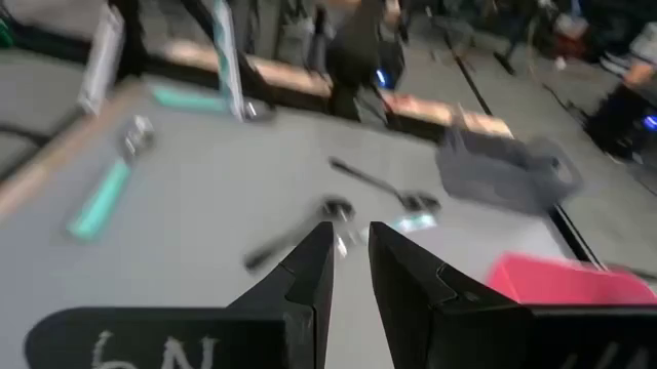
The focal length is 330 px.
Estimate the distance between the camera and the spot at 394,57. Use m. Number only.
2.04
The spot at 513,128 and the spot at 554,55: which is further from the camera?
spot at 554,55
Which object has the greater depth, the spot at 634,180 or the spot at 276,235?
spot at 634,180
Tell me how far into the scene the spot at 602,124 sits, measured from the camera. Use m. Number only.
2.93
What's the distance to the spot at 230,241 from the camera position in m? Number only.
0.37
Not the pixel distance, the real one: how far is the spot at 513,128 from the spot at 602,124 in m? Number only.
0.87
